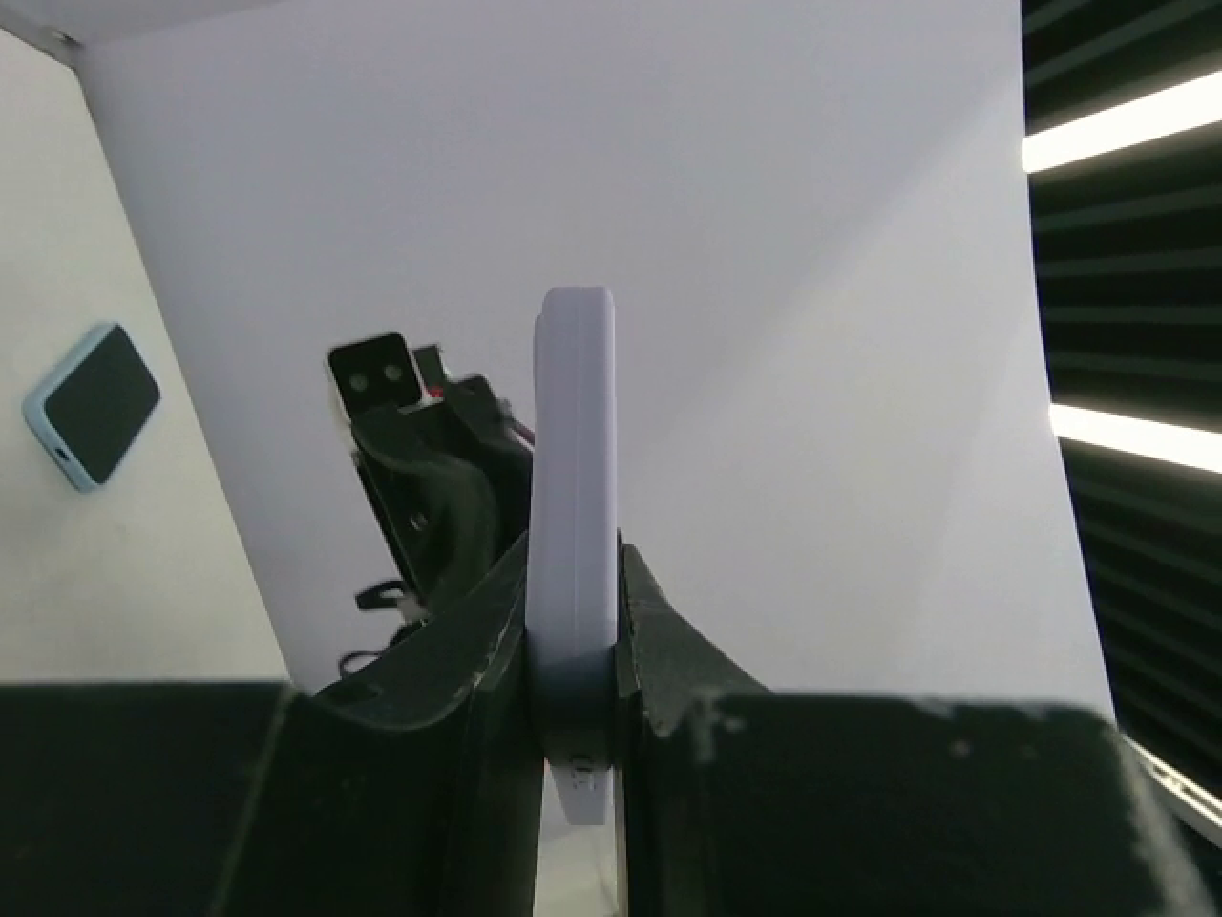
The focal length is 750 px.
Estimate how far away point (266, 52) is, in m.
0.708
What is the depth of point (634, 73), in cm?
75.5
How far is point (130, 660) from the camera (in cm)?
52.0
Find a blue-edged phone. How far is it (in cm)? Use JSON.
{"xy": [86, 411], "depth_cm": 52.0}
